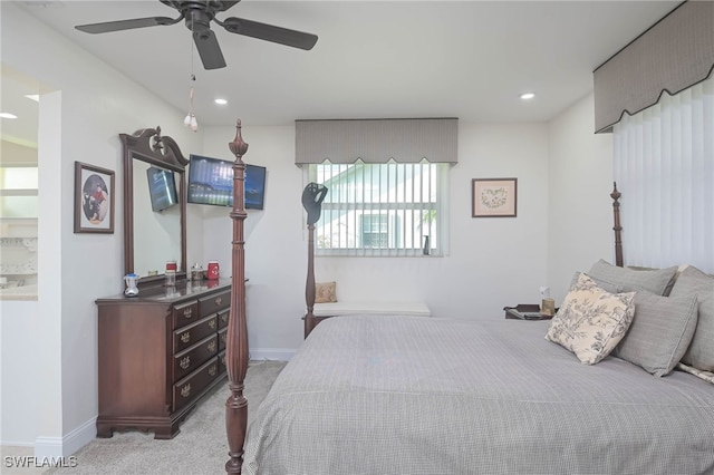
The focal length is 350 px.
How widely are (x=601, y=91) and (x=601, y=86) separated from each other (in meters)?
0.04

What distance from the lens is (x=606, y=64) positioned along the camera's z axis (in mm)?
2553

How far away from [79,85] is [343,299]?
299 centimetres

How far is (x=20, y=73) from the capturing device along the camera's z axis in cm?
202

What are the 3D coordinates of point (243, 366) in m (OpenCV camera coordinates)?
(-0.48, 0.55, 1.49)

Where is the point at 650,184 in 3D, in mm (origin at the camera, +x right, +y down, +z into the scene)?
(1994, -359, 2371)

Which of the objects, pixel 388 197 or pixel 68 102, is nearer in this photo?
pixel 68 102

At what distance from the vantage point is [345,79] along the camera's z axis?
287cm

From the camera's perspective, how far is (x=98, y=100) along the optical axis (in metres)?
2.55

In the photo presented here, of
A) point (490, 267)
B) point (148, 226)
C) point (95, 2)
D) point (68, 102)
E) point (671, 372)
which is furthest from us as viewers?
point (490, 267)

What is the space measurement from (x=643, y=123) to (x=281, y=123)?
329cm

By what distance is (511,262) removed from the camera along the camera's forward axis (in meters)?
3.98

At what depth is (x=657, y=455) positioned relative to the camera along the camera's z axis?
1.22 metres

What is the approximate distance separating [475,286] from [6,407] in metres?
4.11

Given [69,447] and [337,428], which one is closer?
[337,428]

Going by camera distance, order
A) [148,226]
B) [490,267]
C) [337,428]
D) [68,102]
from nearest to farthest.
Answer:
[337,428], [68,102], [148,226], [490,267]

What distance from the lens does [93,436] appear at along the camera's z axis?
2447 millimetres

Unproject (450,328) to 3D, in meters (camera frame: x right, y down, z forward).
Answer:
(0.64, 0.63, 2.41)

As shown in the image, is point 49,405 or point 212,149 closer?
point 49,405

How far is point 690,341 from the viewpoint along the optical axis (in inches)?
60.7

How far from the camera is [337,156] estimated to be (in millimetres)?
3881

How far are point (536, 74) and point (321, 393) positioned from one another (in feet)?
9.27

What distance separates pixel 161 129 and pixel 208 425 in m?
2.62
